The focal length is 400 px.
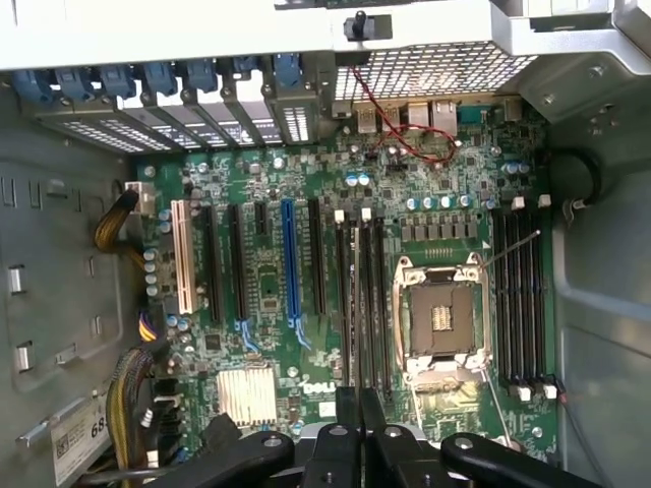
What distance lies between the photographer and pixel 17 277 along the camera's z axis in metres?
0.19

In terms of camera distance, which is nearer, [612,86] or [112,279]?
[612,86]

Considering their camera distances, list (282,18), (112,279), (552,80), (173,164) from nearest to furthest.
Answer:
(282,18), (552,80), (112,279), (173,164)

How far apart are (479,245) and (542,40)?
169mm

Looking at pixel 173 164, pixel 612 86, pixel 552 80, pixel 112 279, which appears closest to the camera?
pixel 612 86

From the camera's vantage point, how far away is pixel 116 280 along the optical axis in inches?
11.21

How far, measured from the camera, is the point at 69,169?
9.41 inches

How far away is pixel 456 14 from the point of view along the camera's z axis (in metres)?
0.16

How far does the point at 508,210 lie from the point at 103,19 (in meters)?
0.36

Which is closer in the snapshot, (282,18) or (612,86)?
(282,18)

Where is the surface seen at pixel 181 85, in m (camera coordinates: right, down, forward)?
(-0.072, -0.082, 0.201)

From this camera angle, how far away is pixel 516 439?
325mm

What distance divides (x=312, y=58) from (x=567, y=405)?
12.40 inches

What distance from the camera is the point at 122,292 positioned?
0.955 feet

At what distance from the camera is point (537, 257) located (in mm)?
316

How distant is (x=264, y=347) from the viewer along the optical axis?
0.32 meters

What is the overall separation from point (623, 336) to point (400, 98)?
0.692ft

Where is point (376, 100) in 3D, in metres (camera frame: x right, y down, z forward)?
(0.036, -0.103, 0.276)

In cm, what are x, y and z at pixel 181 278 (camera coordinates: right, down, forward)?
(-10.8, 2.2, 30.1)

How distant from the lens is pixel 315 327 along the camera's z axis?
31.9 centimetres

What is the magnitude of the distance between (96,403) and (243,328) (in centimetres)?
10.5

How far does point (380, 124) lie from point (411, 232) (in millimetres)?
86

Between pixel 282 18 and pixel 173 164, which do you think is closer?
pixel 282 18
